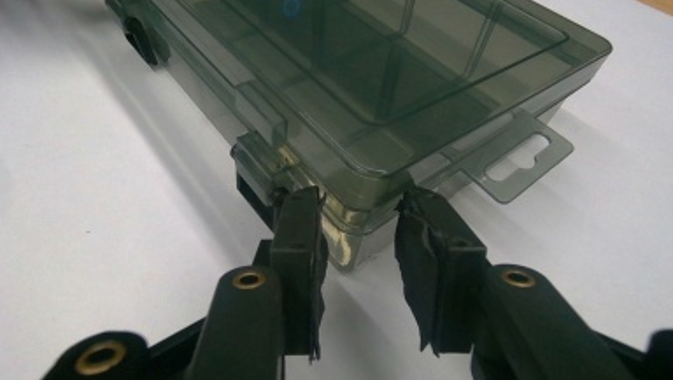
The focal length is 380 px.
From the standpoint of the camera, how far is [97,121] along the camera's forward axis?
0.165 m

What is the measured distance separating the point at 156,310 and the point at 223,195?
48 mm

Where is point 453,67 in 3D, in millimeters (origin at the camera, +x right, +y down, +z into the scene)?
(59, -62, 193)

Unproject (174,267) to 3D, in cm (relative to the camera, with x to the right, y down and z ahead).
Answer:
(-5.5, 2.6, 12.9)

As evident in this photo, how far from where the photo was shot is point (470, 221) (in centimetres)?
15.1

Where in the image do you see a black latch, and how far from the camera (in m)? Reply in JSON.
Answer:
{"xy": [251, 182], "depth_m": 0.107}

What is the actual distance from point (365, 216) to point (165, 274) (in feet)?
0.257

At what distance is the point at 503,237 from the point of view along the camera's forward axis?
0.148 meters

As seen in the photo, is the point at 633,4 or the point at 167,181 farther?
the point at 633,4

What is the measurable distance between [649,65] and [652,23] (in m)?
0.055

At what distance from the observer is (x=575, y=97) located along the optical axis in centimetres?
20.7

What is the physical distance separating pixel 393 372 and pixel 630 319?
0.087m

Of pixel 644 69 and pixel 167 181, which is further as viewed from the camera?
pixel 644 69

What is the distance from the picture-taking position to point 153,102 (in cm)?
17.6

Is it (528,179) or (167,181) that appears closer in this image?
(528,179)

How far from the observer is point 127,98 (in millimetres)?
175

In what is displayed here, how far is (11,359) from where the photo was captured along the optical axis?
10.7cm

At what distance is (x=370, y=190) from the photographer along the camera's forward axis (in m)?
0.083
